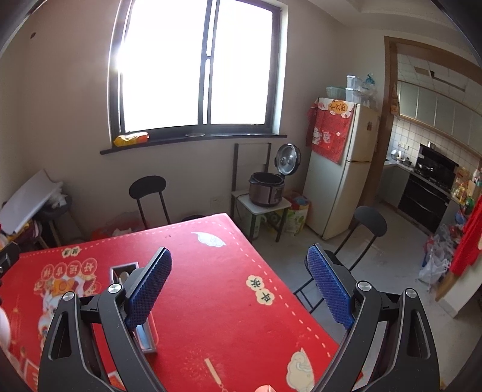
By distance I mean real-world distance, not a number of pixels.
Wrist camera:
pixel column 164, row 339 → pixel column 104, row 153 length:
1.184 m
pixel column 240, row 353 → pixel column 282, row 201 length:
1.332 m
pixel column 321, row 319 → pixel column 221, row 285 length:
1.027 m
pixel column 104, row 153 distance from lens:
0.995 m
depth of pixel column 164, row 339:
0.326 m
